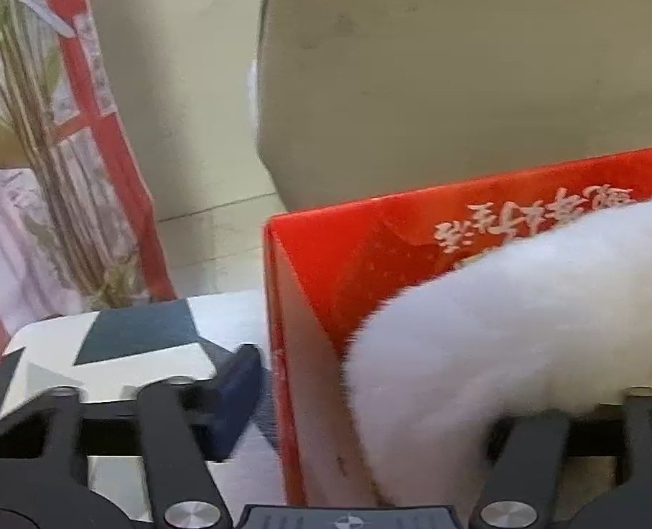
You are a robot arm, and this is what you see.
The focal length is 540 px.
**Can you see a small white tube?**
No

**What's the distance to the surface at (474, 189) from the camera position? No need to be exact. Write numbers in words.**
Twenty-nine centimetres

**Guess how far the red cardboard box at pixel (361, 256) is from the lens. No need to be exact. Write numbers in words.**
Thirty centimetres

